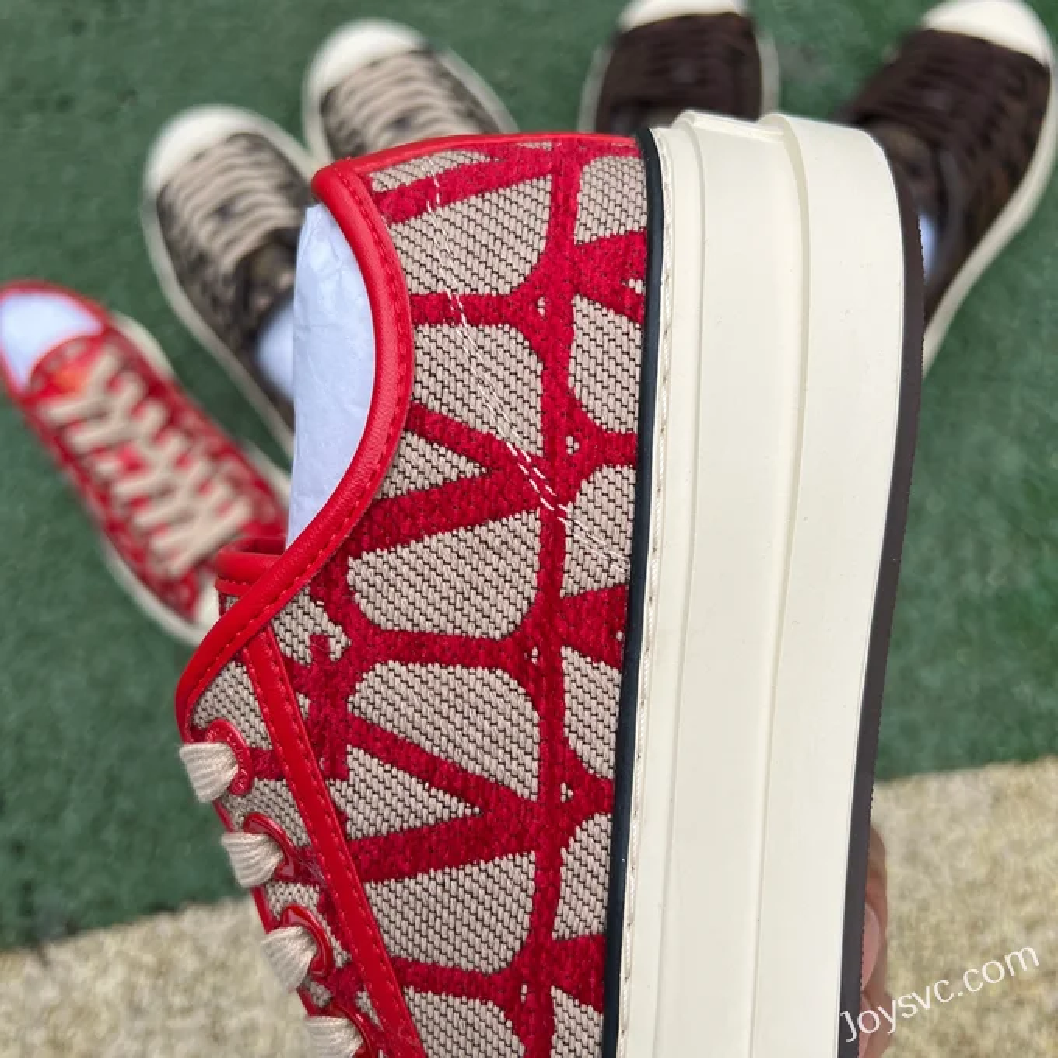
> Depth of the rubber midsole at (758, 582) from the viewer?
264 mm from the camera.
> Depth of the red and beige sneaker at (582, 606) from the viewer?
254 mm from the camera.
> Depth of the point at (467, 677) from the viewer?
254 mm from the camera.
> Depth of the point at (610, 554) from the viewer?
254 mm from the camera.
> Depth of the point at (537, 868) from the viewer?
255 mm from the camera.
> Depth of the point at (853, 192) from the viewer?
261 mm from the camera.
